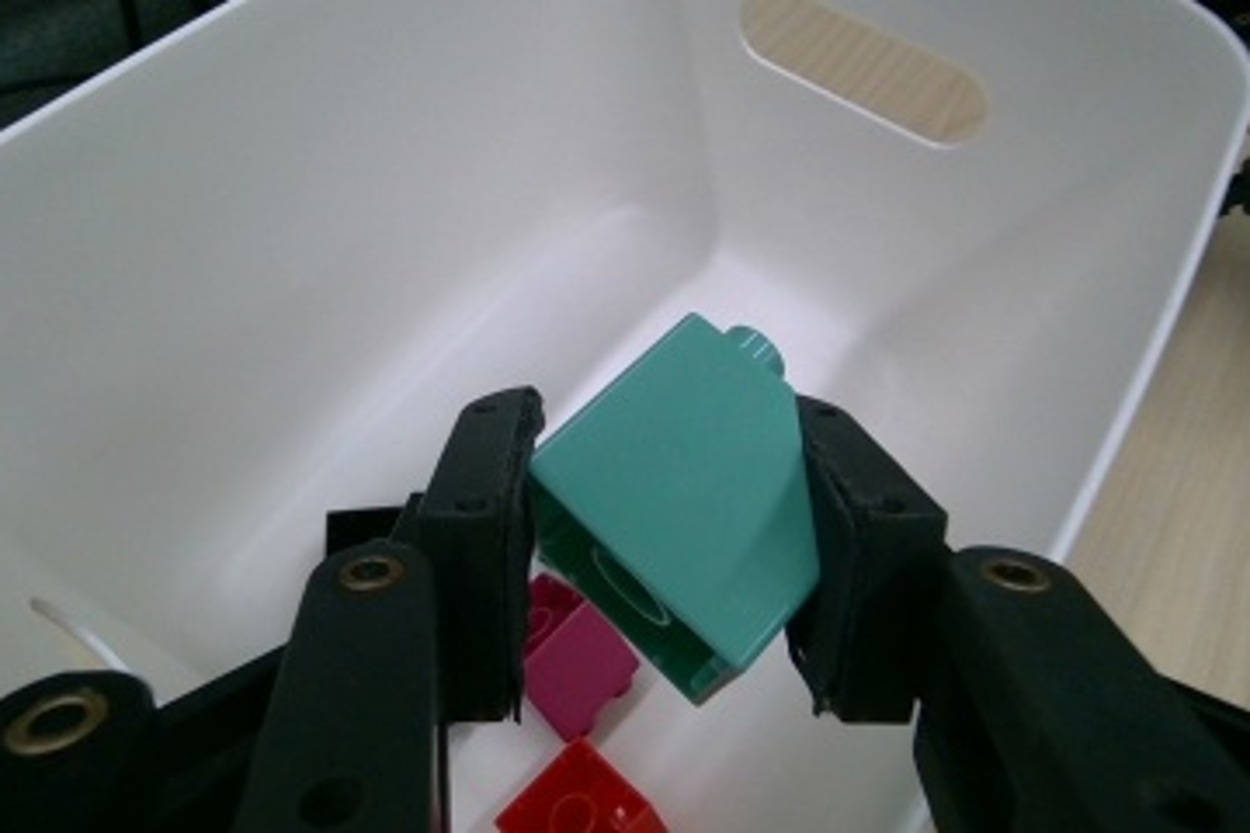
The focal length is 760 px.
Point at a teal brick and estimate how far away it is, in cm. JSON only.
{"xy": [678, 498], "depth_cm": 8.9}
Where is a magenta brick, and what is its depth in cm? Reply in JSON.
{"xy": [581, 647], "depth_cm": 20.9}
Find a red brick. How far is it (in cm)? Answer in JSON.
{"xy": [581, 800], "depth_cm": 19.7}
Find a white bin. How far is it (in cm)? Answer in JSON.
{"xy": [282, 262], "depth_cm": 20.5}
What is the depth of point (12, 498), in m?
0.164
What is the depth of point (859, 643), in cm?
7.7
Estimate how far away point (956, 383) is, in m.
0.261
